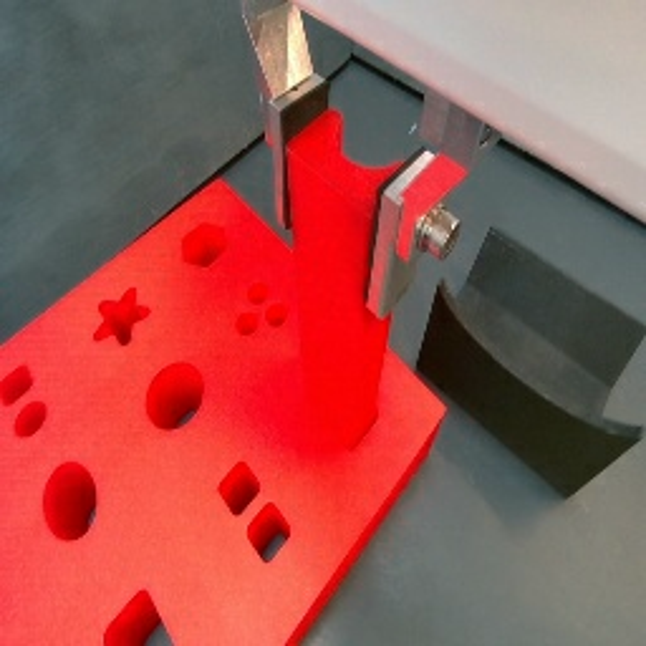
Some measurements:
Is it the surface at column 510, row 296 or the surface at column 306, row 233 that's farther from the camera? Looks like the surface at column 510, row 296.
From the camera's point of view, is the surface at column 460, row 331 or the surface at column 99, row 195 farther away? I think the surface at column 99, row 195.
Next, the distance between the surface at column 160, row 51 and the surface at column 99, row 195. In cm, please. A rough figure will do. I get 12 centimeters.
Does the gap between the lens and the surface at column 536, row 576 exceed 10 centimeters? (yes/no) yes
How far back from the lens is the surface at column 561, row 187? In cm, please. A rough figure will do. Its depth is about 39 centimeters.
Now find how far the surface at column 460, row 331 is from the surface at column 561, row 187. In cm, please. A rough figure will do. Just about 23 centimeters.
